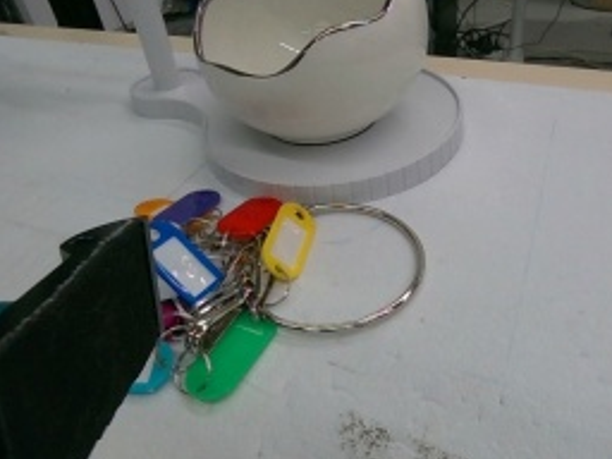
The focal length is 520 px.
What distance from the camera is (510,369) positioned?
0.19m

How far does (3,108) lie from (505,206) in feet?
1.33

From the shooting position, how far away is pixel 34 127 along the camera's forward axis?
0.41 m

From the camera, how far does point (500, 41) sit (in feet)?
6.37

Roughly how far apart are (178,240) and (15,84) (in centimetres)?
34.1

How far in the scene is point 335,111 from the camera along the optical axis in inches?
10.63

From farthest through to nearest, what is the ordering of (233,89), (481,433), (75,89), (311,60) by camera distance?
(75,89) > (233,89) > (311,60) > (481,433)

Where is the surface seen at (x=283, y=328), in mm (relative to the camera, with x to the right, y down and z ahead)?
(-9, 42, 225)

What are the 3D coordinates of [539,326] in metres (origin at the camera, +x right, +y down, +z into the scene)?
(0.095, 0.040, 0.206)

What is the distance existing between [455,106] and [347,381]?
203 mm

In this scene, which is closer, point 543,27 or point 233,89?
point 233,89

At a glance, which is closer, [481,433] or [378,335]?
[481,433]

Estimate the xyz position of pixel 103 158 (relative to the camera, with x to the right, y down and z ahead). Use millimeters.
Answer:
(-134, -47, 357)

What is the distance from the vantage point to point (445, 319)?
0.22 m

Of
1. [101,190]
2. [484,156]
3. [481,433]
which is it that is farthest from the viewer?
[101,190]

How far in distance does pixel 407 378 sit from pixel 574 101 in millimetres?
248

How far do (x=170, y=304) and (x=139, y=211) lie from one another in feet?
0.27

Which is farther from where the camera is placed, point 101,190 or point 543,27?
point 543,27

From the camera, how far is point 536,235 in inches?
9.67

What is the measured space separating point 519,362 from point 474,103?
21.1cm

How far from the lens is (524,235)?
0.25 metres

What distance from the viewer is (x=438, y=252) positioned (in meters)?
0.25

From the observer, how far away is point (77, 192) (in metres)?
0.33
